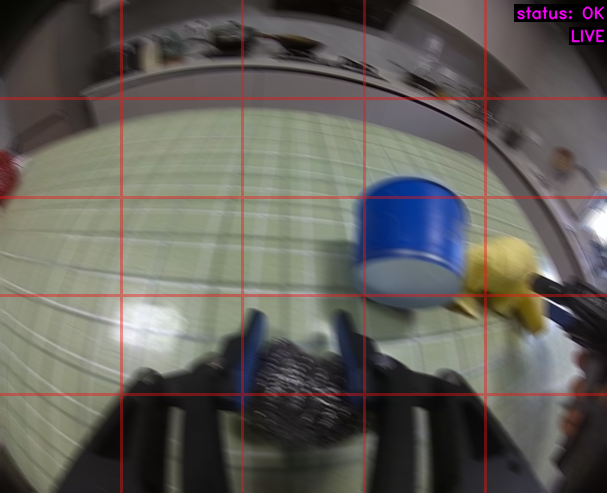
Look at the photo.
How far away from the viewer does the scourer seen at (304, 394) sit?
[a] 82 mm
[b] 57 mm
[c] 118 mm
[a] 82 mm
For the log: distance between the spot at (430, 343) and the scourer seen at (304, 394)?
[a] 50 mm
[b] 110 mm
[b] 110 mm
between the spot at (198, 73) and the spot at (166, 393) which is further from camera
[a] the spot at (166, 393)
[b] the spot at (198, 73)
[b] the spot at (198, 73)
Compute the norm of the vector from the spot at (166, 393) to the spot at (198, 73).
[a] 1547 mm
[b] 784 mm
[a] 1547 mm
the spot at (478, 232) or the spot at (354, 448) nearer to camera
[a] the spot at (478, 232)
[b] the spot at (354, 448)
[b] the spot at (354, 448)
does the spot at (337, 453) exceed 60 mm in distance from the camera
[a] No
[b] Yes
[b] Yes
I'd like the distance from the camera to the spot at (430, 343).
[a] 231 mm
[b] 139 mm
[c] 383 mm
[b] 139 mm
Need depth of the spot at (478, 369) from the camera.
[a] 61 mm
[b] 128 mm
[b] 128 mm
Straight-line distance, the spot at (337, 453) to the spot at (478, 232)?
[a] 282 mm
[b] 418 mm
[a] 282 mm
